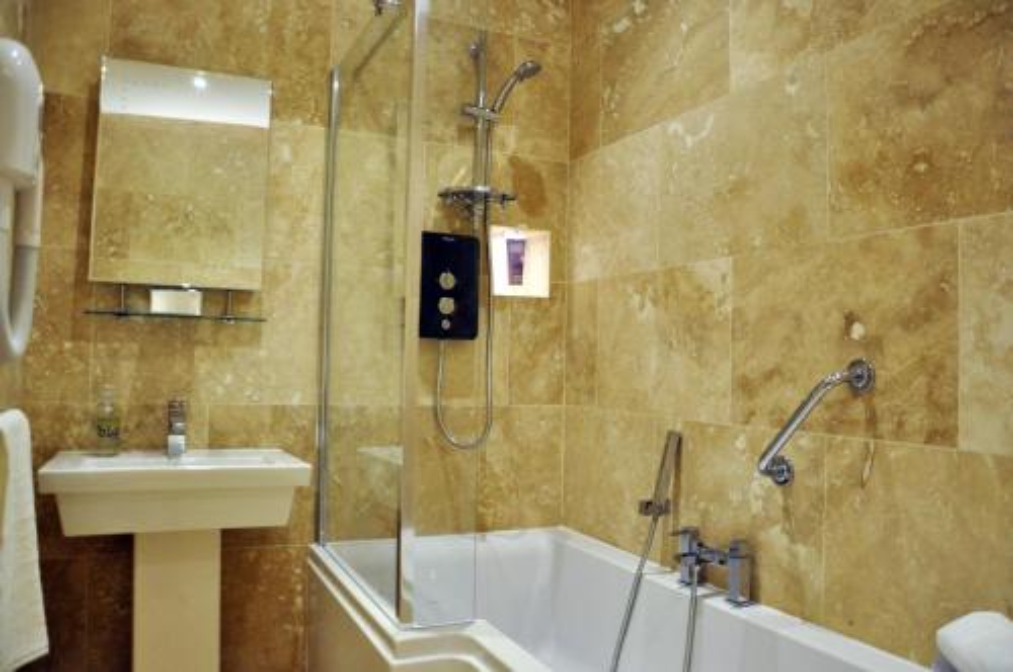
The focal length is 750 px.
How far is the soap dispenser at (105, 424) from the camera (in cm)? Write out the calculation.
Edges: (107, 385), (107, 454)
Actual size ≈ 19.9 cm
Apparent size = 454 − 385 = 69 px
Depth = focal length × actual size ÷ apparent size = 750 × 19.9 ÷ 69 = 216.3 cm
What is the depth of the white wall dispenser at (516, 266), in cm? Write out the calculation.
Edges: (519, 228), (519, 297)
Actual size ≈ 24.4 cm
Apparent size = 297 − 228 = 69 px
Depth = focal length × actual size ÷ apparent size = 750 × 24.4 ÷ 69 = 265.2 cm
